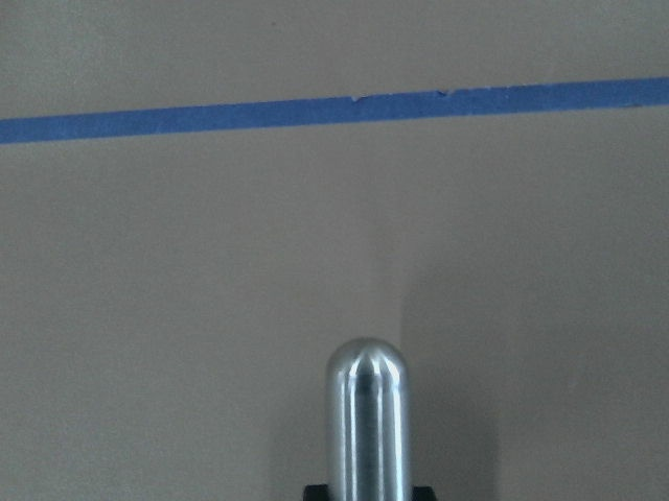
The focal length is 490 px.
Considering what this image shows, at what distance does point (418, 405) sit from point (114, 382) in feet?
0.387

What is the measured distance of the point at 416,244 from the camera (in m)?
0.177

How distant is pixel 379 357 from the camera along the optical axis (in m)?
0.169

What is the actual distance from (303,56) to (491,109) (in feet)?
0.237

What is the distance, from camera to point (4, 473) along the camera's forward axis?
19.6cm

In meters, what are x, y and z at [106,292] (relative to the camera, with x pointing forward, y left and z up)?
(0.191, 0.090, -0.015)

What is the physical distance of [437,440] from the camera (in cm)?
17.6

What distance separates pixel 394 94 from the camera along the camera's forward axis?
0.179m

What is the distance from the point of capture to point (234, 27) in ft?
0.608

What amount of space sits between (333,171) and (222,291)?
0.205 feet

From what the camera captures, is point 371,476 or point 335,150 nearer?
point 371,476

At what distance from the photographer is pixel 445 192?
0.581 feet

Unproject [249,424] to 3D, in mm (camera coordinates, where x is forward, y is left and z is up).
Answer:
(185, 33, -65)

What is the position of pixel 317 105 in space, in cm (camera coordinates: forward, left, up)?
(18.2, 0.7, 5.5)

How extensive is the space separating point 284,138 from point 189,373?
97 millimetres

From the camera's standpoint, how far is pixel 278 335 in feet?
0.604

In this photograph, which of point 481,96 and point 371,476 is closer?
point 371,476

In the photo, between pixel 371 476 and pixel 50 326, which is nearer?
pixel 371 476

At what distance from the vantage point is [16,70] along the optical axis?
0.637 feet

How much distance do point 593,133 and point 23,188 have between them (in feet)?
0.716

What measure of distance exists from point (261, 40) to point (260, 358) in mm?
121
